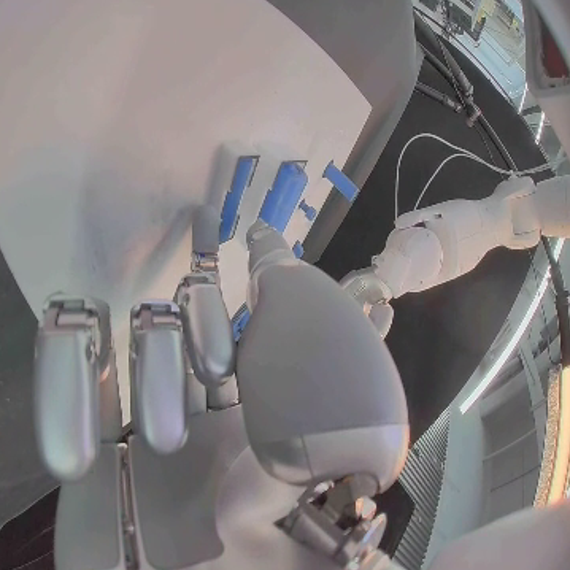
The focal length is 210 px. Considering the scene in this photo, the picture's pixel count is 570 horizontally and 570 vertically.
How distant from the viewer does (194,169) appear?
98mm

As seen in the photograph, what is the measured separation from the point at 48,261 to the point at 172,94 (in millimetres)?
77

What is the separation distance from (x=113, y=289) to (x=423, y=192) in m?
0.744

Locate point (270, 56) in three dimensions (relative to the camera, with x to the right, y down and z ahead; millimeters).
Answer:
(-2, -98, 91)

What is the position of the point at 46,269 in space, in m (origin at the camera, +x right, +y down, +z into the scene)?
(-0.098, -0.005, 0.053)

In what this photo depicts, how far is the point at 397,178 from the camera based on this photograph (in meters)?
0.598

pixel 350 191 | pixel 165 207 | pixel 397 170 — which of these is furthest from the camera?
pixel 397 170

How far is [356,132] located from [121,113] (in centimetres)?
30.5

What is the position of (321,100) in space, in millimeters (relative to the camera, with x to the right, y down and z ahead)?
(36, -123, 158)

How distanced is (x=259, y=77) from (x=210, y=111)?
0.112ft

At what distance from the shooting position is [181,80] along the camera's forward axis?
64mm

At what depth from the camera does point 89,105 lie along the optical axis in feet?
0.132

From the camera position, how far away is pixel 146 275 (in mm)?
113

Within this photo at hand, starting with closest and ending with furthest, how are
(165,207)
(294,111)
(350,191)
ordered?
(165,207) < (294,111) < (350,191)

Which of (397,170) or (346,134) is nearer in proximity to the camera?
(346,134)

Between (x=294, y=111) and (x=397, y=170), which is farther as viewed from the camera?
(x=397, y=170)

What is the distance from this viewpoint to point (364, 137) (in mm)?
328

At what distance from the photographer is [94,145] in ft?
0.161

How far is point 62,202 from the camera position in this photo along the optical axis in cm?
4.8

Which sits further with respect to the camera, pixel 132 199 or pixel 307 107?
pixel 307 107

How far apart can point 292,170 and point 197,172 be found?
66mm

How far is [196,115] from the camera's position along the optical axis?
8.0 centimetres

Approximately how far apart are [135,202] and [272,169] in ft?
0.288
